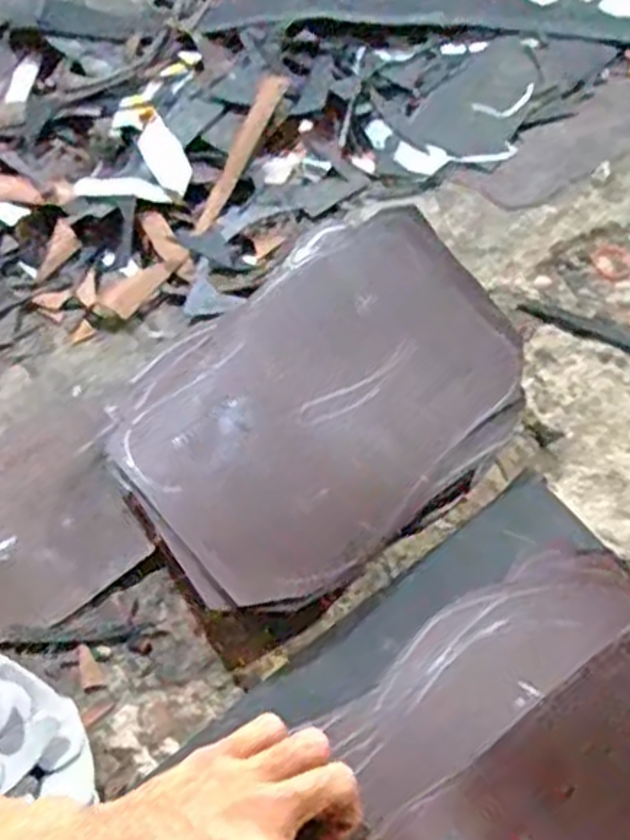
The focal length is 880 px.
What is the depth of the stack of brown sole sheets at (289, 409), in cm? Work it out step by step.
Edge pixels: (159, 538), (484, 288)
True size: about 27.8 cm
Apparent size = sqrt((484 - 159)^2 + (538 - 288)^2) = 410 px
Distance from the camera = focal length * true size / apparent size = 880 * 27.8 / 410 = 59.7 cm
